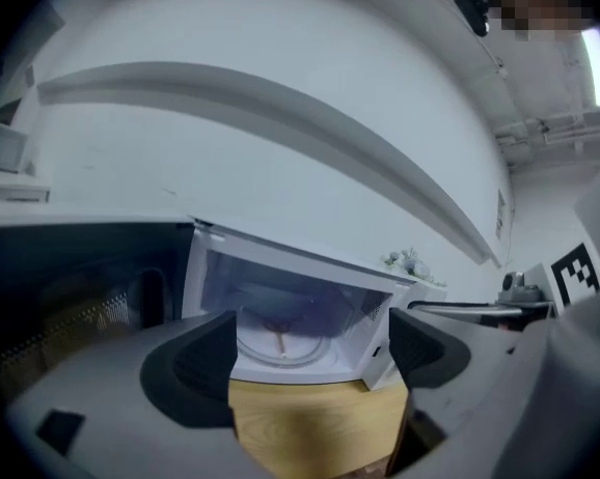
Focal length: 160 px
Give me the range from the camera to the plate @ (308, 348). [cm] Number only. 28.1
Quick one: depth of the spot at pixel (184, 132) in cm? Number only. 50.0
What depth would a depth sensor at the camera report for the spot at pixel (365, 301) in cm? Number only. 28.3
How far is the plate @ (308, 348) to the spot at pixel (258, 140) in cm? Number only. 72.3
How much distance separates the camera from the spot at pixel (269, 238) in cm? Number only. 17.2
